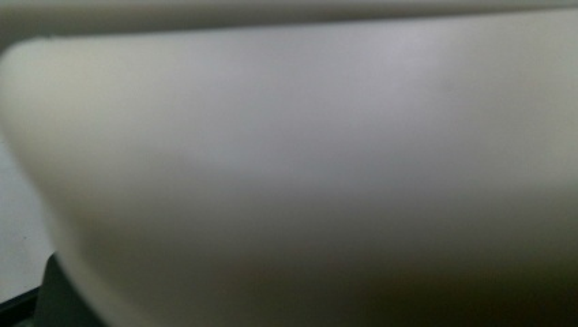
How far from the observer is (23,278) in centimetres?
13.2

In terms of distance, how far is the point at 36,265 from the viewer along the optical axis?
137 millimetres
